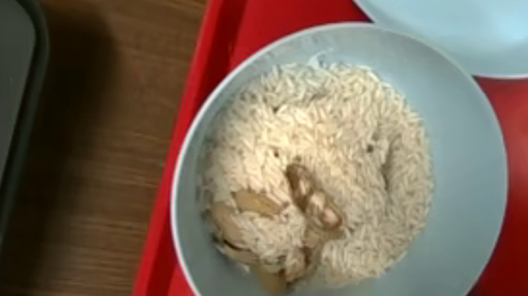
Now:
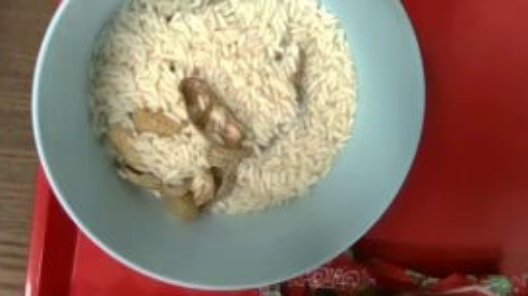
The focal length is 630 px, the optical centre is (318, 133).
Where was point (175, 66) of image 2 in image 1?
[278, 153]
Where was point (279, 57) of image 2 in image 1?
[370, 149]
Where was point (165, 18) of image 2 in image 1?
[273, 109]
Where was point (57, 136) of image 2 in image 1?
[181, 211]
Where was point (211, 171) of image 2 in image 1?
[303, 250]
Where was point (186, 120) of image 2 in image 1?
[287, 203]
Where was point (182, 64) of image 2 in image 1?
[286, 151]
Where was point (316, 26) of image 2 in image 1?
[401, 122]
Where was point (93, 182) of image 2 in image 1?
[202, 255]
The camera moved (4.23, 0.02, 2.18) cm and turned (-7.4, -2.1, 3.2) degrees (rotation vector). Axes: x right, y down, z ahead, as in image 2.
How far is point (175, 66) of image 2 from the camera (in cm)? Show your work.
Match in image 1: (278, 153)
Lens distortion: small
With the camera's turn undone = (278, 153) rotated by (7.4, 2.1, -3.2) degrees = (300, 73)
Shift in x = 300 - 175 = 125 px
Pixels from centre = 300 - 318 = -18 px
Depth = (focal length * move right - pixels from centre * move ahead) / shift = (630 * 4.23 - (-18) * 2.18) / 125 = (2664.9 - (-39.24)) / 125 = 2704.14 / 125 = 21.6 cm
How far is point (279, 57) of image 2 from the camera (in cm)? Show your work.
Match in image 1: (370, 149)
Lens distortion: small
With the camera's turn undone = (370, 149) rotated by (7.4, 2.1, -3.2) degrees = (392, 64)
Shift in x = 392 - 279 = 113 px
Pixels from centre = 392 - 318 = 74 px
Depth = (focal length * move right - pixels from centre * move ahead) / shift = (630 * 4.23 - 74 * 2.18) / 113 = (2664.9 - 161.32) / 113 = 2503.58 / 113 = 22.2 cm
